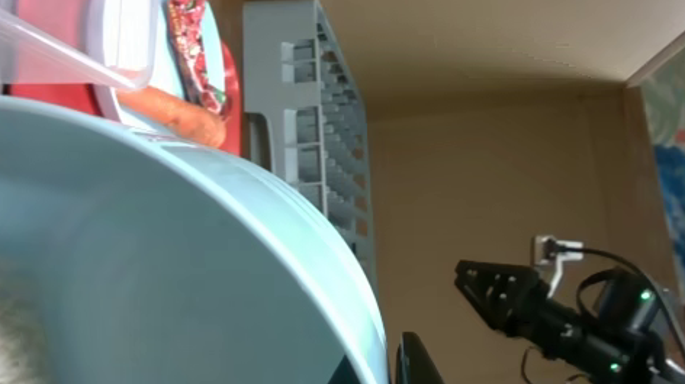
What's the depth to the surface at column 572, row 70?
953 mm
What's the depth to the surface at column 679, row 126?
2271 mm
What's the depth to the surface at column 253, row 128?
638 mm
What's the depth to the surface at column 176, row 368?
133 mm
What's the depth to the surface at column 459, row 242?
1095 mm
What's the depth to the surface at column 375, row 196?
1143 mm
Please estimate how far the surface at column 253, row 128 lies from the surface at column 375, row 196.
551 mm
